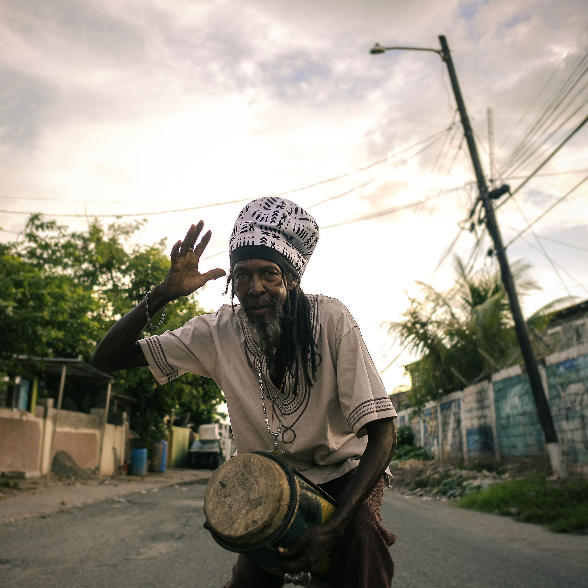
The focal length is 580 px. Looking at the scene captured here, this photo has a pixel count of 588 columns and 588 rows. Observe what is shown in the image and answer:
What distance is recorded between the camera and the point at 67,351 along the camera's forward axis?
18047 mm

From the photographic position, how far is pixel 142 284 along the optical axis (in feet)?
86.0

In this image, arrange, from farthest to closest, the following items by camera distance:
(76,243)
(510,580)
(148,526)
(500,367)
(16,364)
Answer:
1. (76,243)
2. (500,367)
3. (16,364)
4. (148,526)
5. (510,580)

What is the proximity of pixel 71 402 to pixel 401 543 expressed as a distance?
18.0 meters

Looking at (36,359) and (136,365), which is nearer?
(136,365)

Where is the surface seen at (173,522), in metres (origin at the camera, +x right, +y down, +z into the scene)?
(-1.63, 3.08, 7.83)

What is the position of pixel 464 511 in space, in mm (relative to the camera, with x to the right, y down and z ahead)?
(2653, 3387, 9023)

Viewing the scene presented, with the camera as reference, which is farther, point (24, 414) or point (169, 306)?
point (169, 306)

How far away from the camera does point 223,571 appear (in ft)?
15.9

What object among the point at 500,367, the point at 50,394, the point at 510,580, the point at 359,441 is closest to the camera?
the point at 359,441

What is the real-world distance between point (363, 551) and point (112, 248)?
27001mm

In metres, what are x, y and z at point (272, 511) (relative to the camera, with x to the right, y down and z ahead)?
(-0.06, 0.63, 1.68)

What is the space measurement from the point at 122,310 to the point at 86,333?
28.1 feet

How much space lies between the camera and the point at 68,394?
21.4 m

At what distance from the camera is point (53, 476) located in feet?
49.1

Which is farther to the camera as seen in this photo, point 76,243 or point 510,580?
point 76,243

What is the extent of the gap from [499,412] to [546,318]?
4.00 m

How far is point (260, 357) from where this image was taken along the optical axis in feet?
7.30

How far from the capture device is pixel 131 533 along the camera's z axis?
270 inches

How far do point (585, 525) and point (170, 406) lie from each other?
21.2 m

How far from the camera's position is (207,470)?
91.7 feet

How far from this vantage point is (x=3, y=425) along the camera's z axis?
41.0ft

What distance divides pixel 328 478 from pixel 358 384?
1.26 ft
